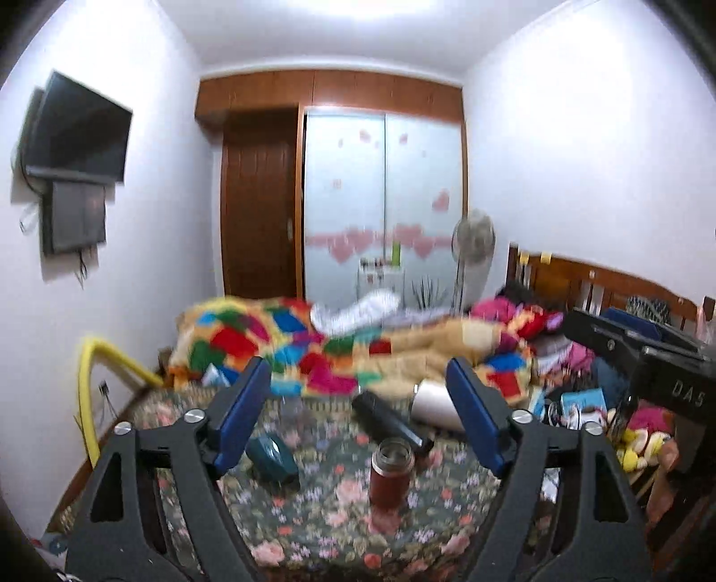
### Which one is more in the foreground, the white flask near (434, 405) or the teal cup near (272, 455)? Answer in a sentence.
The teal cup sits closer.

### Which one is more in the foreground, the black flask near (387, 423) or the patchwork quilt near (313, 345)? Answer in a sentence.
The black flask sits closer.

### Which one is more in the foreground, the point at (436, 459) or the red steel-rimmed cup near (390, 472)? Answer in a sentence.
The red steel-rimmed cup near (390, 472) sits closer.

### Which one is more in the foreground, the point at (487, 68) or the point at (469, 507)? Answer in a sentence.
The point at (469, 507) sits closer.

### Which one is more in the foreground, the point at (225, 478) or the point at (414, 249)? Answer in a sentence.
The point at (225, 478) sits closer.

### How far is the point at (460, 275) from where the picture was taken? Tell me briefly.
Close to 224.3 centimeters.

